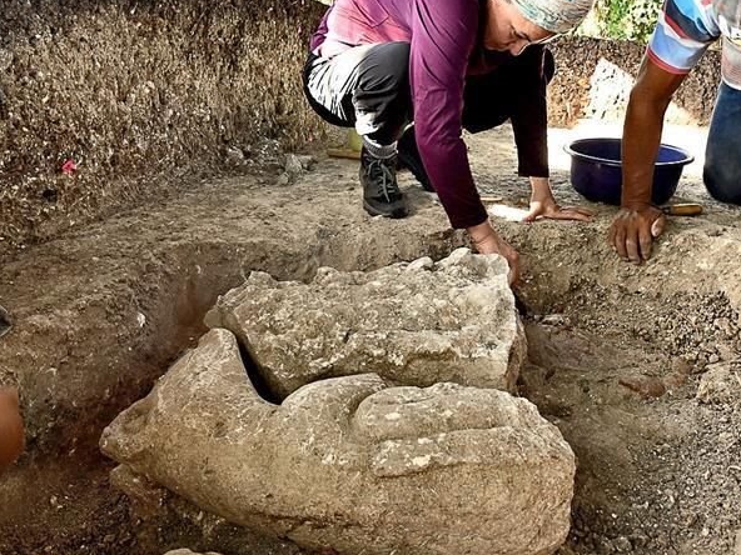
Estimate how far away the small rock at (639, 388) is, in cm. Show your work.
Edge pixels: (620, 385), (664, 385)
Physical size ≈ 10.8 cm
Apparent size = 664 - 620 = 44 px
Focal length ≈ 670 px
Depth = focal length · physical size / apparent size = 670 · 10.8 / 44 = 164.5 cm
